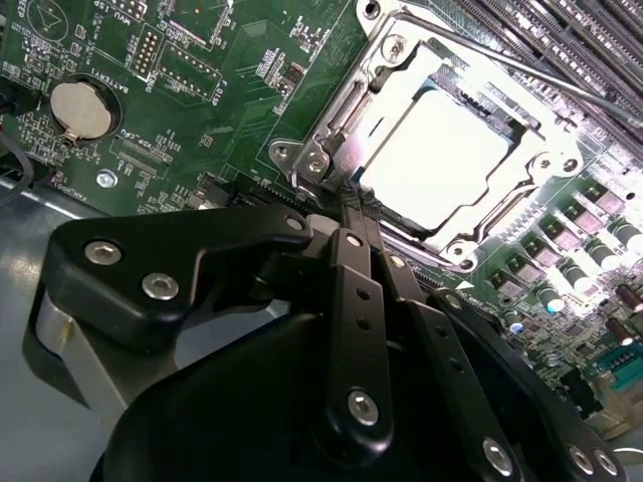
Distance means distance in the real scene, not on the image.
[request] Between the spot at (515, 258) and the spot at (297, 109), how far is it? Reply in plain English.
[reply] 0.113 m or so.
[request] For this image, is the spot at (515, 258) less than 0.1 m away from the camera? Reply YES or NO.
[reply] NO
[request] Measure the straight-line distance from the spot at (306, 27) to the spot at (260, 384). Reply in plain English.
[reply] Roughly 0.109 m in a straight line.
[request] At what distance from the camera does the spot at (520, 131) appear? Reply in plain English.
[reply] Roughly 0.139 m from the viewpoint.
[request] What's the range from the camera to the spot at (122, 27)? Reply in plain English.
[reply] Roughly 0.127 m.
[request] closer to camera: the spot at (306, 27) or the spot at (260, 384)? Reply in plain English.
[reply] The spot at (260, 384), it seems.
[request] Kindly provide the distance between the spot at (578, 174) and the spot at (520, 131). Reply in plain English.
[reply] I'd say 0.035 m.
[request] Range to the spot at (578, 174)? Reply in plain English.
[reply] I'd estimate 0.152 m.
